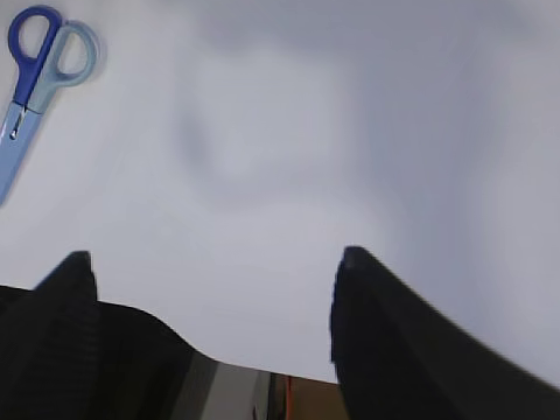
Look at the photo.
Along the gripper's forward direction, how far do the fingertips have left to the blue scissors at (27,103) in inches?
8.1 in

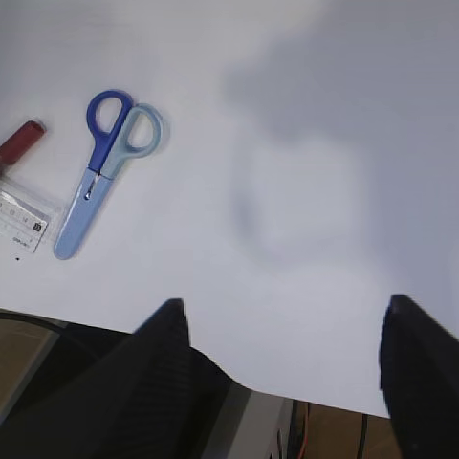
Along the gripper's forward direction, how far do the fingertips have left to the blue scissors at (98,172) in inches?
7.9 in

